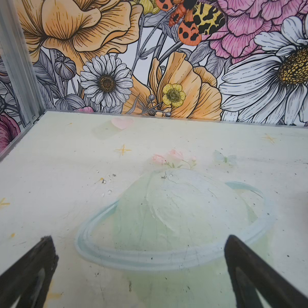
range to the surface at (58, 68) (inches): 15.6
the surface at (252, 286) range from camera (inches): 3.3
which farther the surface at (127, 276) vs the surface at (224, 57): surface at (224, 57)
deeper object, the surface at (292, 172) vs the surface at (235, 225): surface at (292, 172)
